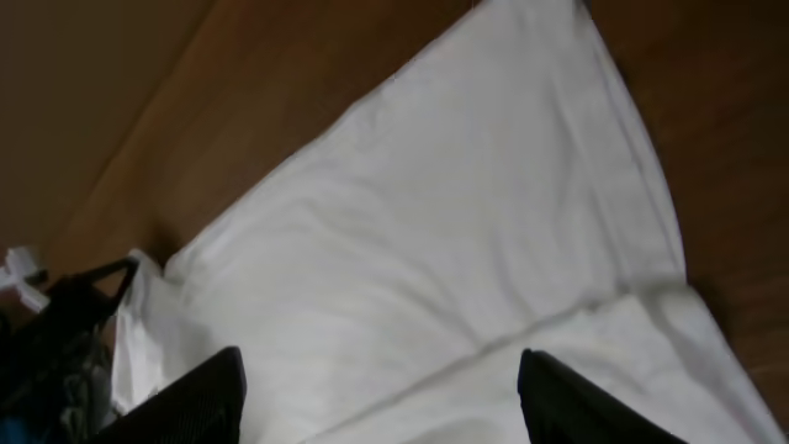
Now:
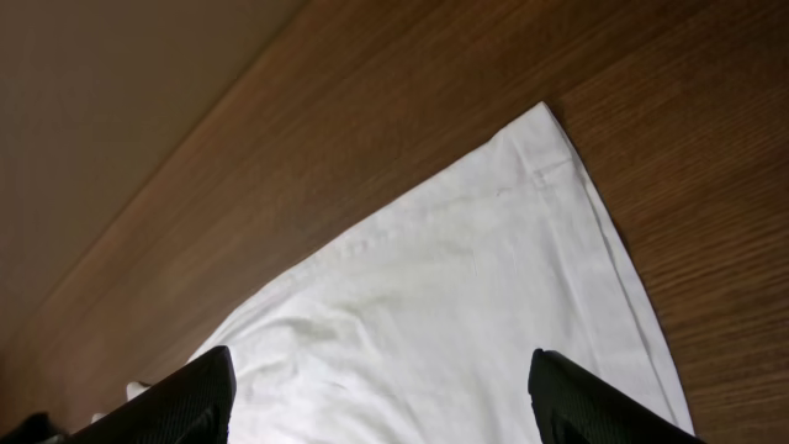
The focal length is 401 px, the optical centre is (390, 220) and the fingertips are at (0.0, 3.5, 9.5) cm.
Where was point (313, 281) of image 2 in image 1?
[326, 158]
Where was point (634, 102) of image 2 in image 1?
out of view
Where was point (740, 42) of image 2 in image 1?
out of view
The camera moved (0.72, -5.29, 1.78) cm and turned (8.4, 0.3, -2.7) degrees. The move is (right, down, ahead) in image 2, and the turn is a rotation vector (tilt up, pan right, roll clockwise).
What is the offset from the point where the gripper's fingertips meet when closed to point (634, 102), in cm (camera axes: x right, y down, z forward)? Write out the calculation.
Match in image 1: out of view, so can't triangulate
Depth by eye ≈ 22.1 cm
Right of the camera ≈ 13.6 cm
Down from the camera ≈ -6.6 cm
From the fingertips = (right, down, depth) − fingertips = (13.6, -6.6, 22.1) − (0.0, 3.5, 9.5) = (13.6, -10.1, 12.6) cm
Would closing now pinch that exact spot? no
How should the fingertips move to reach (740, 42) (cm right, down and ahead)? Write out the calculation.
Match in image 1: out of view, so can't triangulate
Depth by eye ≈ 19.8 cm
Right of the camera ≈ 17.5 cm
Down from the camera ≈ -8.9 cm
From the fingertips = (right, down, depth) − fingertips = (17.5, -8.9, 19.8) − (0.0, 3.5, 9.5) = (17.5, -12.4, 10.3) cm
Would closing now pinch that exact spot? no
